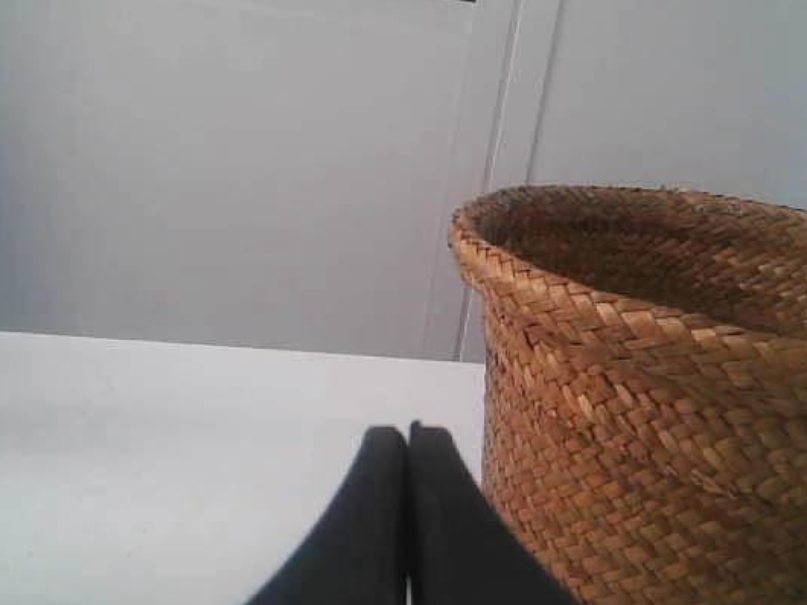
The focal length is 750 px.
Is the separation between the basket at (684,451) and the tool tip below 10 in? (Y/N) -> Y
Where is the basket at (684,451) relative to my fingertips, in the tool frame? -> 3.6 in right; 2.6 in down; 4.2 in forward
